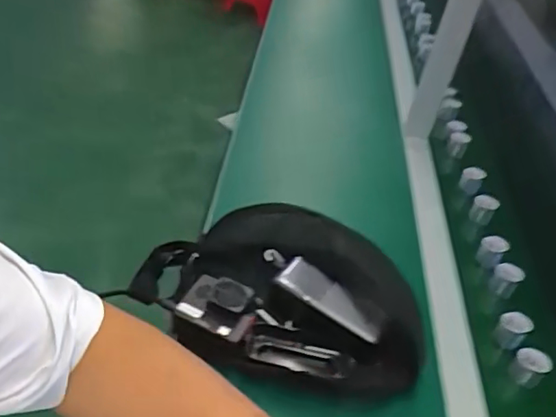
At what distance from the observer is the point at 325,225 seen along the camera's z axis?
2.215ft

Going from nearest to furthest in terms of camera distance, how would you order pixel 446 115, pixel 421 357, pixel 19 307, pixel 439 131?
pixel 19 307, pixel 421 357, pixel 439 131, pixel 446 115

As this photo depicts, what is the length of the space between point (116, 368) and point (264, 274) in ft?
0.942

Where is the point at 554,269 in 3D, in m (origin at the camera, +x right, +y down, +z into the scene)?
(0.619, 0.138, 1.281)

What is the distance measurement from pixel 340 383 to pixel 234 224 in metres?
0.237

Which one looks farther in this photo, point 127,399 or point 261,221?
point 261,221

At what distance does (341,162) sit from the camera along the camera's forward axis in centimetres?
156.8

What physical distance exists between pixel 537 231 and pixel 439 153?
1.181 ft

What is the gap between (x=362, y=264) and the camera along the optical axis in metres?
0.630

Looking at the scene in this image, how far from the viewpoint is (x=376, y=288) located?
61.4 cm

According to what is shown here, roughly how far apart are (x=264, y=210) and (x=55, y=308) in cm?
37.0

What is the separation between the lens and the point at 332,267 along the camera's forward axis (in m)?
0.640

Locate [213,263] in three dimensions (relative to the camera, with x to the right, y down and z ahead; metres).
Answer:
(-0.078, 0.067, 0.658)

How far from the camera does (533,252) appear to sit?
4.211ft

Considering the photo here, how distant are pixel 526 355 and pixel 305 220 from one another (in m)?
0.288

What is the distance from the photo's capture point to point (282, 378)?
0.562m

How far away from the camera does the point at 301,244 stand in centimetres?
66.5

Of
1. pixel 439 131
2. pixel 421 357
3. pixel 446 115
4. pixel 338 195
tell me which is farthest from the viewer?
pixel 338 195

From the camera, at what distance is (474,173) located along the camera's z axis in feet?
2.885

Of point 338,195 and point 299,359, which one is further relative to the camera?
point 338,195

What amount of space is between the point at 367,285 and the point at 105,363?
12.76 inches

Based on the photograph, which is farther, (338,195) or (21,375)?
(338,195)

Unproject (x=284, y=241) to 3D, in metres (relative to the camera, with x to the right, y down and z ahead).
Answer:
(0.008, 0.041, 0.673)
